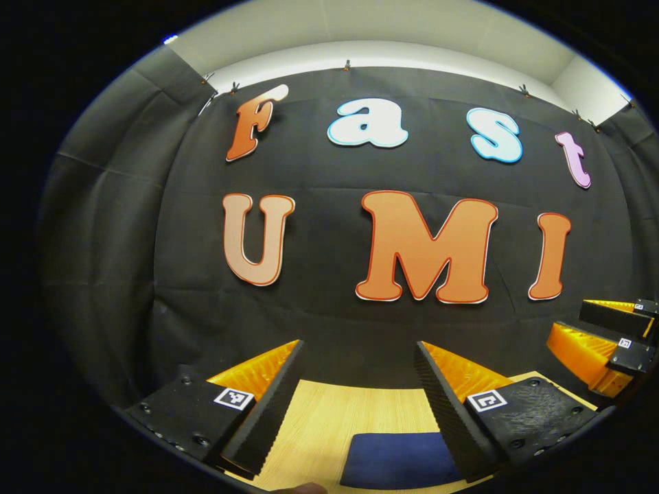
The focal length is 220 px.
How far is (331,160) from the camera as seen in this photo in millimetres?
567

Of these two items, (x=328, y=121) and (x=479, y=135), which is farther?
(x=328, y=121)

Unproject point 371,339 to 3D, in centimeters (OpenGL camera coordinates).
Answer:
(11.3, -29.7, -56.3)

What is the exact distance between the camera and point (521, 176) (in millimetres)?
407

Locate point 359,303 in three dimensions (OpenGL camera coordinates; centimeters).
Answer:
(7.8, -17.3, -56.9)

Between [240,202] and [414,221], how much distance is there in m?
0.509

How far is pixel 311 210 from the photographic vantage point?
58.7cm

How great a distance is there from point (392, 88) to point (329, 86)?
0.223 meters

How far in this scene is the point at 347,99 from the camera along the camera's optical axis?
0.558 m

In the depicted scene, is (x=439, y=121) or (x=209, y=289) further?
(x=209, y=289)

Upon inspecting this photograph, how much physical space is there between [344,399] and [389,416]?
6.01 inches

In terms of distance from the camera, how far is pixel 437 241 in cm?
47.4

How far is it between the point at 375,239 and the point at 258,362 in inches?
18.11

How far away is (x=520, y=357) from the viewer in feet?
1.266

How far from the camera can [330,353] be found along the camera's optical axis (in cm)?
58.5

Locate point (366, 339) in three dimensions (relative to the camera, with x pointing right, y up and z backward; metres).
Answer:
(0.099, -0.300, -0.566)

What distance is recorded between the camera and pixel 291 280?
23.71 inches

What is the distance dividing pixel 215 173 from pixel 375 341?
2.633ft

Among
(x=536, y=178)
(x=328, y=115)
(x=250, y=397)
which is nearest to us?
(x=250, y=397)

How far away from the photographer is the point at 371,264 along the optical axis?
1.776 ft

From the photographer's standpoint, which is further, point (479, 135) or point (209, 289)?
point (209, 289)

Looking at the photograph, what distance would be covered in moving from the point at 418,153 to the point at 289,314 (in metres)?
0.621

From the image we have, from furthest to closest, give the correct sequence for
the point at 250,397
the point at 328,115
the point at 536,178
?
the point at 328,115
the point at 536,178
the point at 250,397
